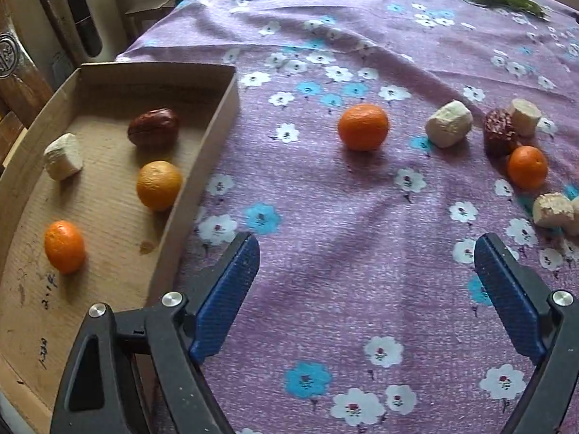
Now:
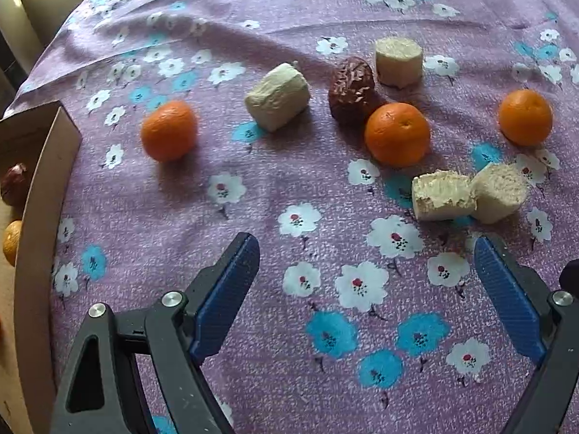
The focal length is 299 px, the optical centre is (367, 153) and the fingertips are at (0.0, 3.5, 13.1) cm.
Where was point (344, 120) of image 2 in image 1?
[494, 151]
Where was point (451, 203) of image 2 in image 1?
[563, 212]
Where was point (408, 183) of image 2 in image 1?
[531, 200]
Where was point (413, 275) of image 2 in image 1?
[533, 258]
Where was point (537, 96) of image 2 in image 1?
out of view
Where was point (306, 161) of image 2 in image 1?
[467, 173]
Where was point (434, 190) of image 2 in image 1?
[553, 203]
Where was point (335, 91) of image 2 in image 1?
[493, 130]
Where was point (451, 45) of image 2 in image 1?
[552, 112]
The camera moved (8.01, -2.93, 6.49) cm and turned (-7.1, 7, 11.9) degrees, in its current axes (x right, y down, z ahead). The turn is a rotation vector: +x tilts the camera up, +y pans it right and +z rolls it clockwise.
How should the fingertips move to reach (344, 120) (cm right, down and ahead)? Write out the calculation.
In image 1: (494, 151)
Lens distortion: too large to triangulate
Depth by eye ≈ 16.4 cm
Right of the camera = (x - centre x) * depth / focal length = (344 - 367) * 16.4 / 299 = -1.3 cm
Down from the camera = (y - centre y) * depth / focal length = (120 - 153) * 16.4 / 299 = -1.8 cm
Offset = (right, down, depth) - fingertips = (-1.3, -1.8, 16.4) - (0.0, 3.5, 13.1) = (-1.3, -5.3, 3.3) cm
Would the fingertips close on that exact spot? no
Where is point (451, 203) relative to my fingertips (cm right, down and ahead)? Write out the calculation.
In image 1: (563, 212)
Lens distortion: too large to triangulate
Depth by eye ≈ 12.5 cm
Right of the camera = (x - centre x) * depth / focal length = (451 - 367) * 12.5 / 299 = 3.5 cm
Down from the camera = (y - centre y) * depth / focal length = (203 - 153) * 12.5 / 299 = 2.1 cm
Offset = (right, down, depth) - fingertips = (3.5, 2.1, 12.5) - (0.0, 3.5, 13.1) = (3.5, -1.4, -0.6) cm
Would the fingertips close on that exact spot? maybe
